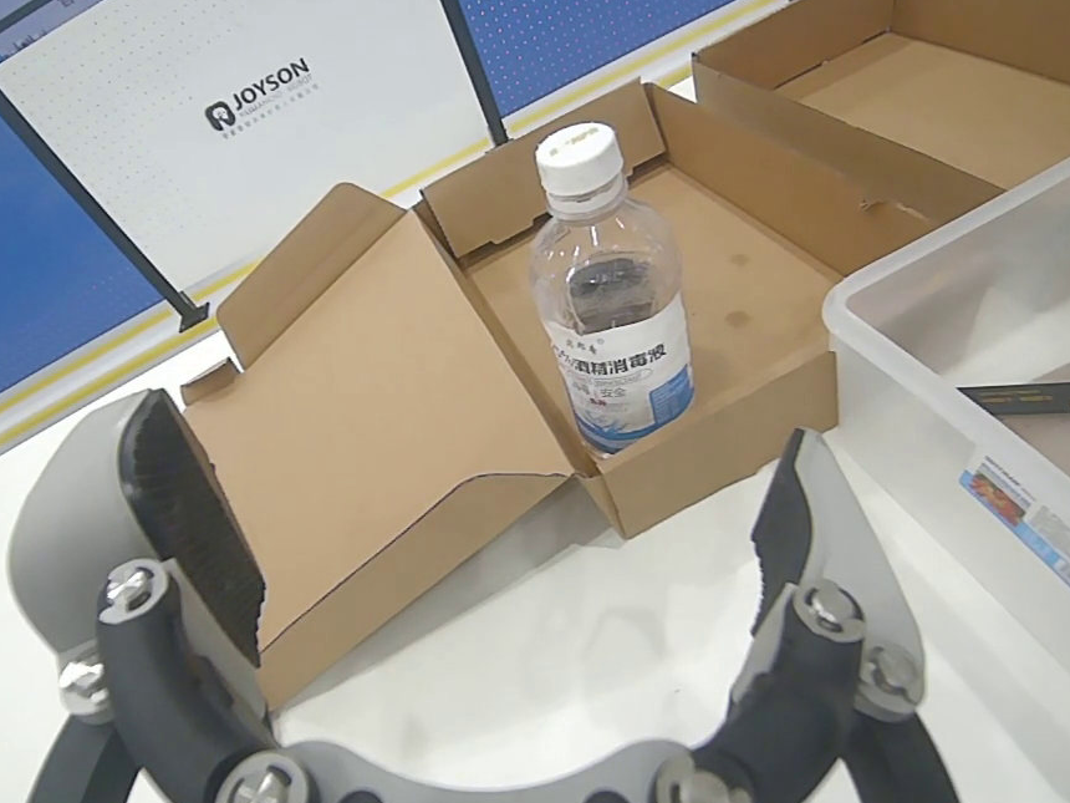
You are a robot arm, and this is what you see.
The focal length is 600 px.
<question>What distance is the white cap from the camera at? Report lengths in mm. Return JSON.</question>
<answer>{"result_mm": 210}</answer>
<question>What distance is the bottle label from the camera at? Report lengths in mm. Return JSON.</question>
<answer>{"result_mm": 268}</answer>
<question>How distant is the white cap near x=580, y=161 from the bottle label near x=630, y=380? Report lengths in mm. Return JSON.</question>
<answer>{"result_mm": 100}</answer>
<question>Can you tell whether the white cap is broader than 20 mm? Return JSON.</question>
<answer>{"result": true}</answer>
